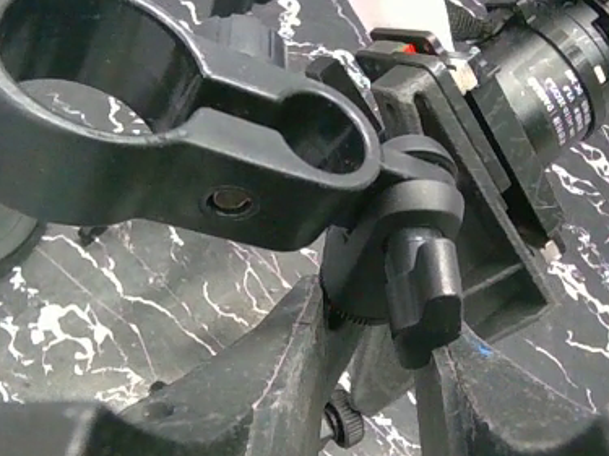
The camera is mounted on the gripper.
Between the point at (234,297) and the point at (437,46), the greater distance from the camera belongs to the point at (234,297).
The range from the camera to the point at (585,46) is 21.1 centimetres.
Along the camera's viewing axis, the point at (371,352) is 22.2 centimetres out.
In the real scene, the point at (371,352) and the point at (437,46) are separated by 10.6 centimetres, point to point.
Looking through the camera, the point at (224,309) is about 42.8 centimetres away.
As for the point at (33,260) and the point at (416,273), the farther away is the point at (33,260).
